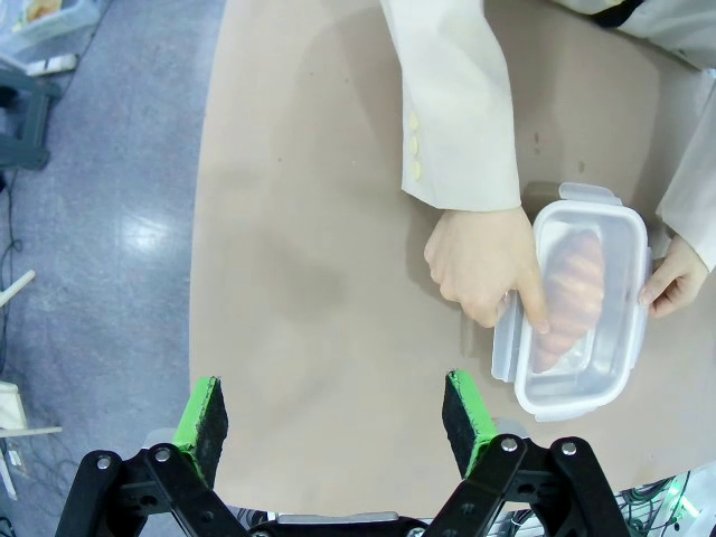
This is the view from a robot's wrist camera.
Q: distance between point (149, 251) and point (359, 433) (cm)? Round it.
110
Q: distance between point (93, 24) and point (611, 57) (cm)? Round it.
165
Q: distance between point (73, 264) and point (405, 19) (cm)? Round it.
145
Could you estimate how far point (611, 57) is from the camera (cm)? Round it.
35
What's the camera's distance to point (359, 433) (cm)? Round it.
39
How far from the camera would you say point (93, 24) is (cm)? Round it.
110
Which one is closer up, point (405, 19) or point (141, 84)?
point (405, 19)
